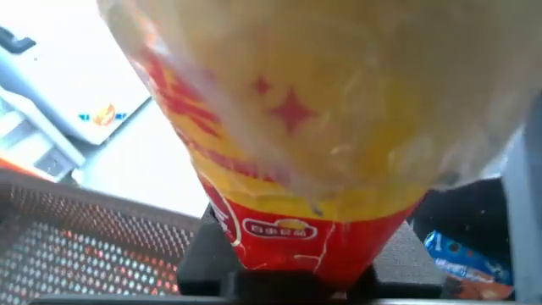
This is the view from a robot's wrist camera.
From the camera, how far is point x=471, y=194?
48.4 cm
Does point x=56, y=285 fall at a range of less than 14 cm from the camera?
No
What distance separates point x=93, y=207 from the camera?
33.2 cm
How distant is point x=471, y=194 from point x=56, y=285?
64.7 cm
